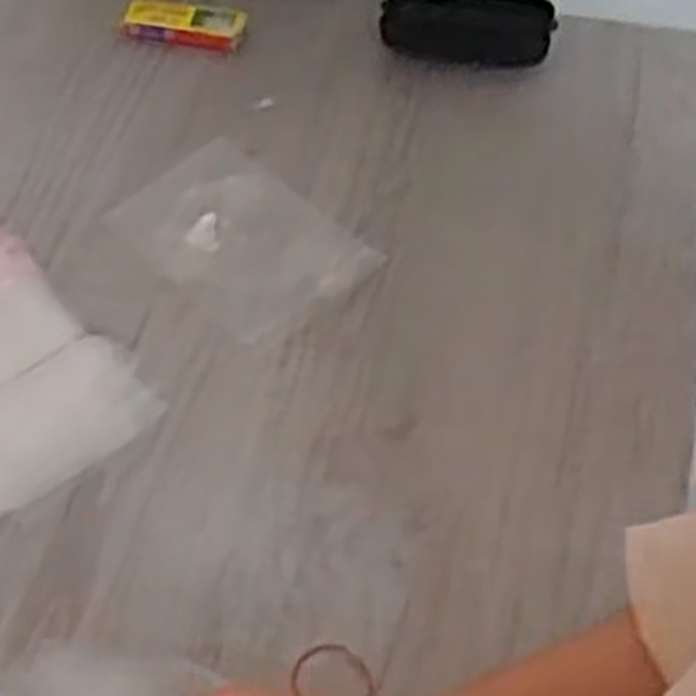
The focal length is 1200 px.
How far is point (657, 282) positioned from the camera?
0.728 m

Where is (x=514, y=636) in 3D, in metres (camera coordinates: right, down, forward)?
(0.079, 0.138, 0.583)

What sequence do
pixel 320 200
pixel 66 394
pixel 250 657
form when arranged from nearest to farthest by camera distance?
pixel 250 657, pixel 66 394, pixel 320 200

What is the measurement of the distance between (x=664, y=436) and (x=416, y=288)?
15.7 centimetres

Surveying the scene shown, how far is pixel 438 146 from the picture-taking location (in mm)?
773

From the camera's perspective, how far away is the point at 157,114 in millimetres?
794

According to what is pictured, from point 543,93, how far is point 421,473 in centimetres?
30.0

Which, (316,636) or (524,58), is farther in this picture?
(524,58)

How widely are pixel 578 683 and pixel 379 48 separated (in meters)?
0.488

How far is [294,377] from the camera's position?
2.137ft

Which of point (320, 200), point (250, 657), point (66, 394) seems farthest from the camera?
point (320, 200)

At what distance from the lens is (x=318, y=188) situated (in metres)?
0.750

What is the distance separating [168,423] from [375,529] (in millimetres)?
123

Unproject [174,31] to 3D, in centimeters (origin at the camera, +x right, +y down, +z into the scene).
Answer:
(-12.1, -22.1, 83.2)

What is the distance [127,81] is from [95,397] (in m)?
0.273

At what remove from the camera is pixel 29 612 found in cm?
56.7

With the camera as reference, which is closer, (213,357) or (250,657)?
(250,657)

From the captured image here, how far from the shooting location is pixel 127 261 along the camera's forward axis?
70.2cm

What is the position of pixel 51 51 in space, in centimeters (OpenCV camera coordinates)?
(-20.2, -20.2, 80.3)

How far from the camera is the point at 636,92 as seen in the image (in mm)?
801

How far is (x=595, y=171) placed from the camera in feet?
2.517

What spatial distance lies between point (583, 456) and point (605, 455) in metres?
0.012

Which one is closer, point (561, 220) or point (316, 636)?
point (316, 636)
